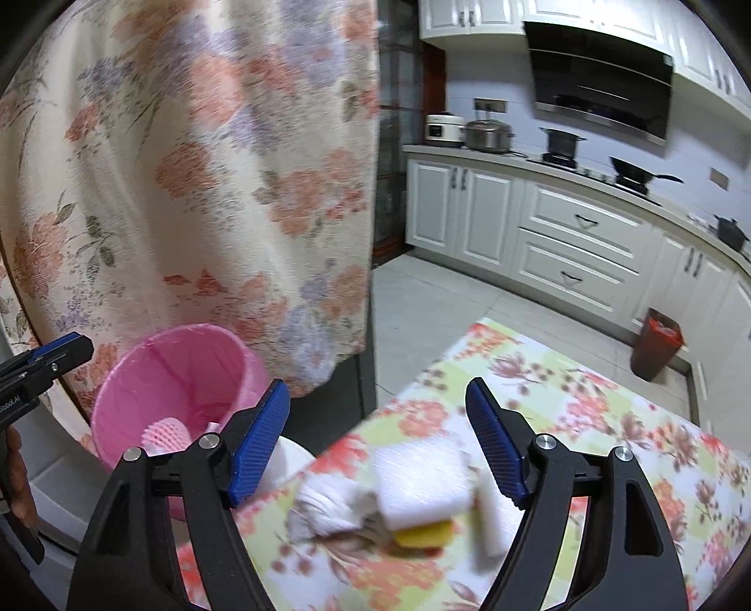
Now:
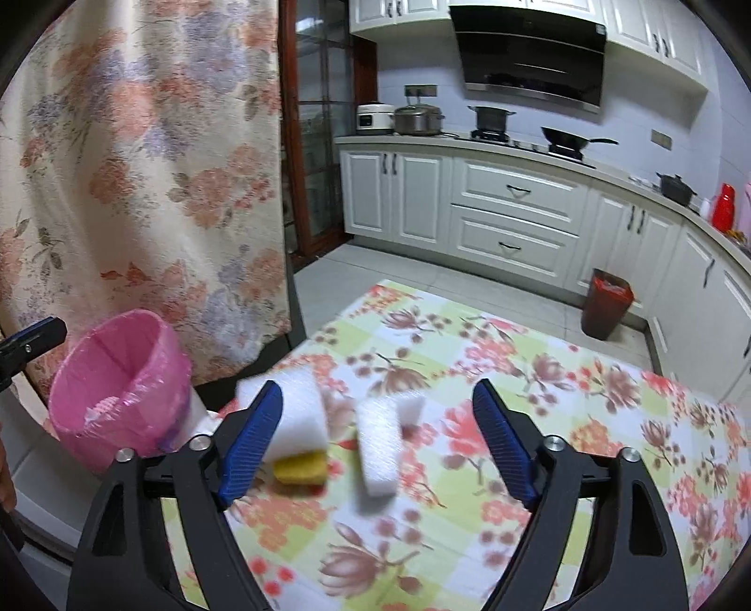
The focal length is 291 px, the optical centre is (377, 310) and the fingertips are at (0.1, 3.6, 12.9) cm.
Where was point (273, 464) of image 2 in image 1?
[399, 532]
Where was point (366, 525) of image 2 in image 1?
[480, 582]
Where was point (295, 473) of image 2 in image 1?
[421, 540]
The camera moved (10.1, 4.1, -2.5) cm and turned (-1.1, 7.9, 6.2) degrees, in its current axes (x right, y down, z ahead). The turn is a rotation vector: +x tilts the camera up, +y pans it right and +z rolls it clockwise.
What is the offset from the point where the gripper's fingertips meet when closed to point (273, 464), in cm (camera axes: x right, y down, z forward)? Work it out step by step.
In image 1: (399, 532)
Lens distortion: too large to triangulate
Estimated depth ≈ 21.6 cm
Right of the camera ≈ -9.0 cm
Down from the camera ≈ 13.3 cm
From the fingertips = (right, down, depth) - fingertips = (-9.0, 13.3, 21.6) - (0.1, 3.6, 12.9) = (-9.1, 9.7, 8.7) cm
Is that point where the fingertips would close? no
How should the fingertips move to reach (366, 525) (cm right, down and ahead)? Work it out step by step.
In image 1: (480, 582)
Lens distortion: too large to triangulate
Estimated depth ≈ 19.7 cm
Right of the camera ≈ -0.9 cm
Down from the camera ≈ 18.2 cm
From the fingertips = (right, down, depth) - fingertips = (-0.9, 18.2, 19.7) - (0.1, 3.6, 12.9) = (-1.0, 14.6, 6.8) cm
Is that point where the fingertips would close? no
